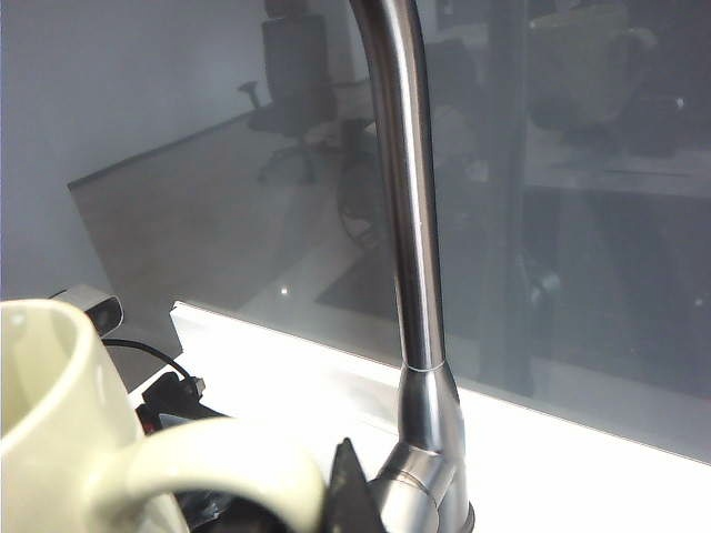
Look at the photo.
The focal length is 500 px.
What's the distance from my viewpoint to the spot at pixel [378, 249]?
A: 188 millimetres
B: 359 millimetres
B
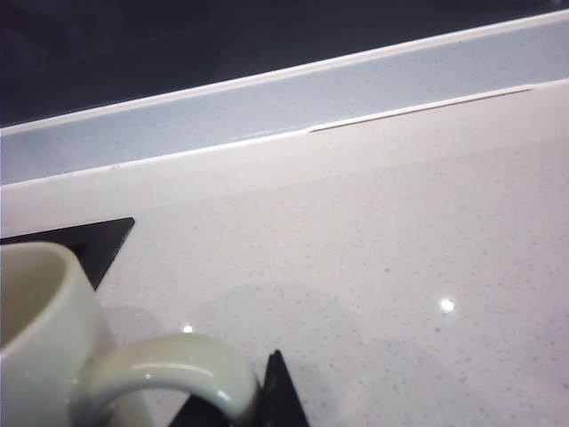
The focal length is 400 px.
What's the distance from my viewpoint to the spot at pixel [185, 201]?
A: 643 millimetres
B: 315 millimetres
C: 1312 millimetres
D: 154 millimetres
B
